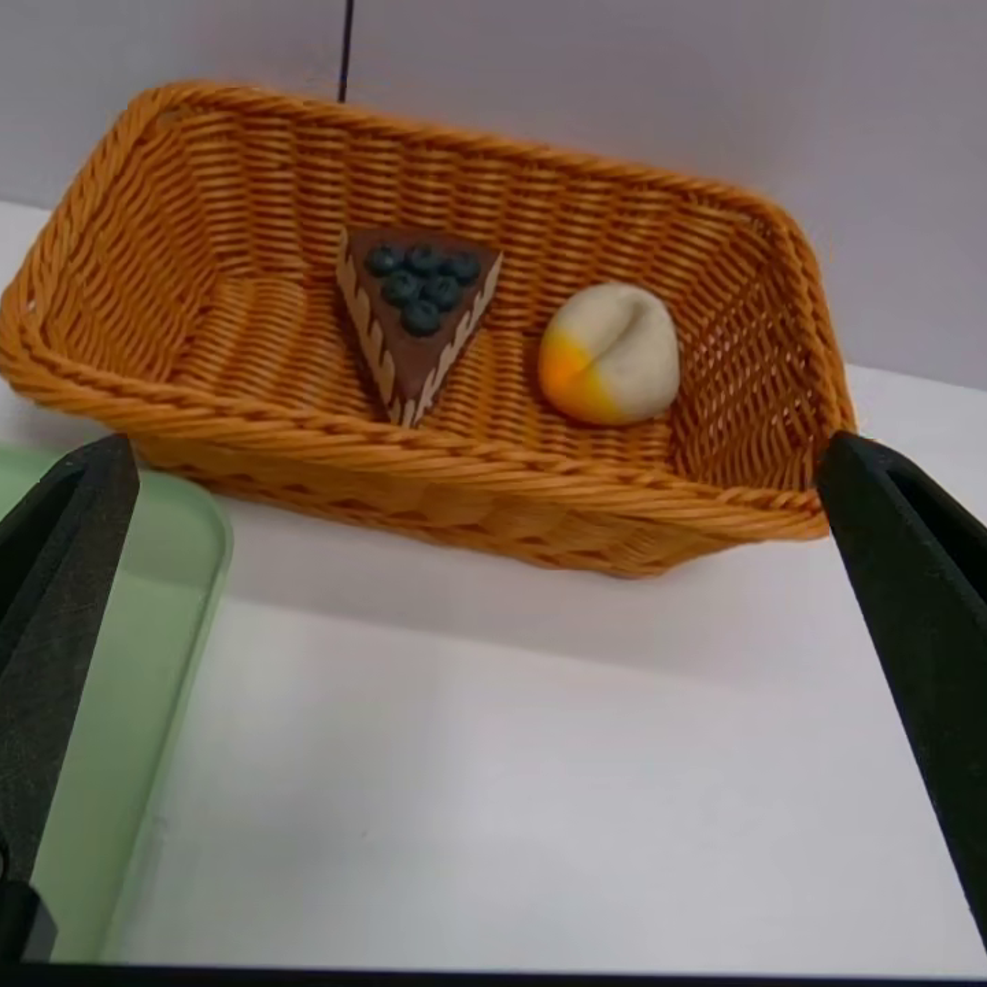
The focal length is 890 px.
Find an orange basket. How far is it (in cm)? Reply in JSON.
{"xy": [167, 326], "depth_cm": 38.8}
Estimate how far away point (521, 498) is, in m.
0.300
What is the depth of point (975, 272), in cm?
42.4
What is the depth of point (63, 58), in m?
0.394
